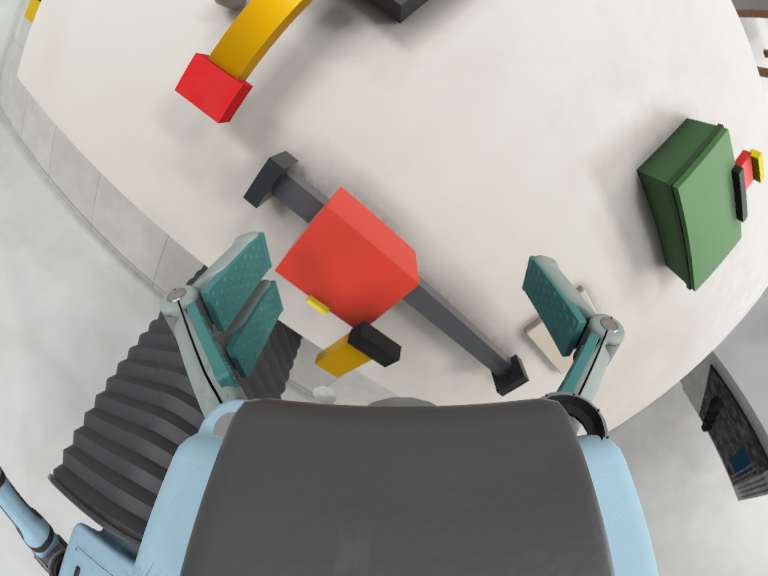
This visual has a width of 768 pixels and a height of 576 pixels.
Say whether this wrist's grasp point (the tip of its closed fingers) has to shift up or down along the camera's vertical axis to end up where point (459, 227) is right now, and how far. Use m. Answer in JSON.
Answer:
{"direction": "up", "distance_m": 0.055}

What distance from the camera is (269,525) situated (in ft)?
0.046

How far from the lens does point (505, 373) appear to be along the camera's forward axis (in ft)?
1.192

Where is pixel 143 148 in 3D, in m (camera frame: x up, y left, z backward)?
(0.168, 0.290, -0.241)

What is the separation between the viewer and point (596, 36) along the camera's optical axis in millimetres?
162

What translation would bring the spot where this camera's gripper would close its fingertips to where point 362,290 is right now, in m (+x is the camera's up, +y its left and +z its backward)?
(-0.010, 0.024, -0.095)

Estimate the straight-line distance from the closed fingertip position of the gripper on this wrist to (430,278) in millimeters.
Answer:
203

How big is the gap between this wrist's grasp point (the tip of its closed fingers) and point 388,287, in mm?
93

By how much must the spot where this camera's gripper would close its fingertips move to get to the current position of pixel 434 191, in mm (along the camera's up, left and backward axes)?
(87, -42, -143)

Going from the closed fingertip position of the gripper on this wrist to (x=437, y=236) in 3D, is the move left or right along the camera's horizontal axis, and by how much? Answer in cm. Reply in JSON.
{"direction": "right", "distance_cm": 4.9}

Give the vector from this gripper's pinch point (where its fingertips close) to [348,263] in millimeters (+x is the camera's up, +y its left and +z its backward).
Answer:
(10, 33, -82)

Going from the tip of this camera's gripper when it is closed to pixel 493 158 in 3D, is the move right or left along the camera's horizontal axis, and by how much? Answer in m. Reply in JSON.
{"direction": "right", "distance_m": 0.099}

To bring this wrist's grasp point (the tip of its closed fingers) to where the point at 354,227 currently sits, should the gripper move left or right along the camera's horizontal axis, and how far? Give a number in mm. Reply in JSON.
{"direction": "left", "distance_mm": 28}

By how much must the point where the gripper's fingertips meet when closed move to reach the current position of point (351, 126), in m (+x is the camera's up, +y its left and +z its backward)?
(0.142, 0.037, -0.110)

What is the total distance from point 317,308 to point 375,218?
9.1 cm

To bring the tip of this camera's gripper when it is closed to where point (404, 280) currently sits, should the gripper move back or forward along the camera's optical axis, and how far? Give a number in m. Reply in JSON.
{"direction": "forward", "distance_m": 0.089}

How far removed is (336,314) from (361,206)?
93mm

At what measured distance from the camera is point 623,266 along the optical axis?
30.7 centimetres

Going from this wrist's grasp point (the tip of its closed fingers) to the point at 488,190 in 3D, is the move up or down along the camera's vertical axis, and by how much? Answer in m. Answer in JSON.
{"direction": "up", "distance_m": 0.090}

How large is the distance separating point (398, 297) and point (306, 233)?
86 mm
